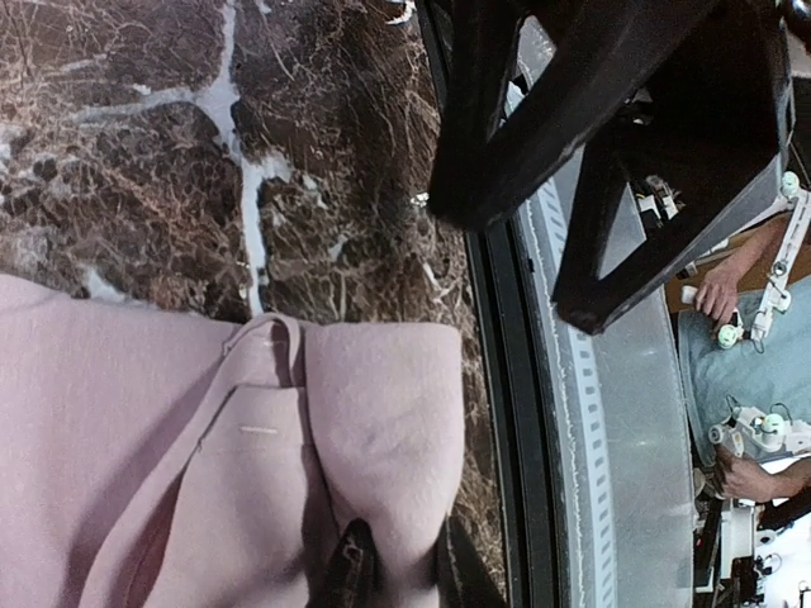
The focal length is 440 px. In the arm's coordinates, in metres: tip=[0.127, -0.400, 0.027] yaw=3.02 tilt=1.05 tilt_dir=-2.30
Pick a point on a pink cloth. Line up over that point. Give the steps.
Pink cloth: at (193, 459)
Where the gripper would land: (354, 528)
Gap right in the image ~ -0.046 m
Gap up in the image ~ 0.017 m
Image right, in the arm's axes = (cos(yaw), sin(yaw)) = (cos(3.02), sin(3.02)) = (-0.993, 0.121)
Image up, in the arm's axes = (-sin(yaw), cos(yaw)) = (-0.121, -0.993)
Move = gap right * image right + gap up * image up = -0.046 * (-0.993, 0.121) + 0.017 * (-0.121, -0.993) = (0.044, -0.022) m
Goal = tip + move = (0.127, -0.400) + (0.044, -0.022) = (0.171, -0.422) m
Length of the move = sqrt(0.044**2 + (-0.022)**2) = 0.049 m
Already lined up (within 0.02 m)? 0.049 >= 0.02, so no
